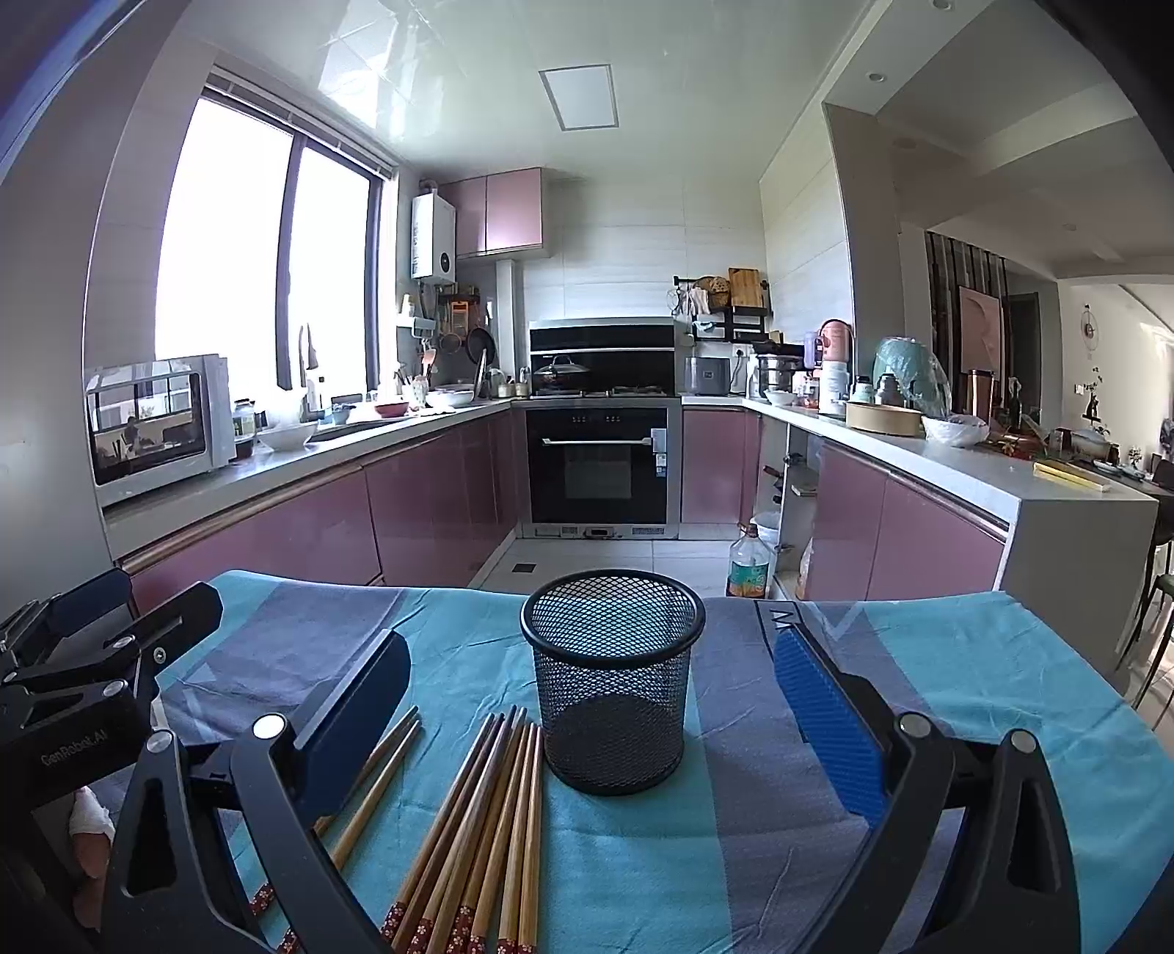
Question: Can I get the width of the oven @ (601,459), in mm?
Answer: Best guess: 854 mm.

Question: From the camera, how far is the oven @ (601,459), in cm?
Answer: Somewhere near 247.9 cm.

